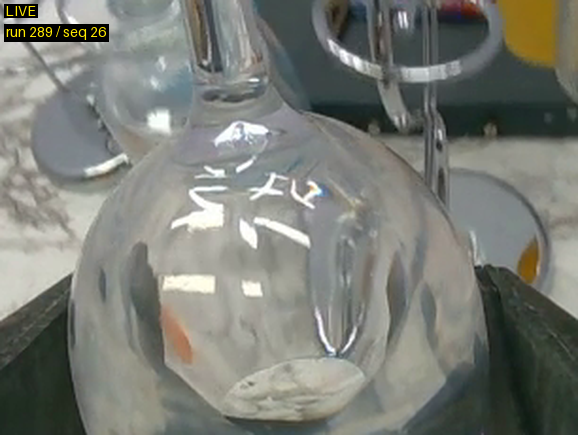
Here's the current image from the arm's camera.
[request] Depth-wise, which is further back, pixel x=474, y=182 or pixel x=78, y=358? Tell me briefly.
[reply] Seen from the camera, of pixel x=474, y=182 and pixel x=78, y=358 the further one is pixel x=474, y=182.
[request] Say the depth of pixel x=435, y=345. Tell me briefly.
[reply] The estimated depth of pixel x=435, y=345 from the camera is 4.2 inches.
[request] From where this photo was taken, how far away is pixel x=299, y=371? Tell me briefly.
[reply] The depth of pixel x=299, y=371 is 3.9 inches.
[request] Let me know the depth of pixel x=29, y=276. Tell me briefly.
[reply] Pixel x=29, y=276 is at a depth of 25.0 inches.
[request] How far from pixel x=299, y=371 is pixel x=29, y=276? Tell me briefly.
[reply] The estimated distance from pixel x=299, y=371 to pixel x=29, y=276 is 22.8 inches.
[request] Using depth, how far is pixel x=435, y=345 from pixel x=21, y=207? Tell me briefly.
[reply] Pixel x=435, y=345 and pixel x=21, y=207 are 24.9 inches apart.
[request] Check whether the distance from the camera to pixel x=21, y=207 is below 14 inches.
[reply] no
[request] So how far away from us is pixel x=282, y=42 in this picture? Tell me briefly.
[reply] Measured from the camera, pixel x=282, y=42 is 25.3 inches away.
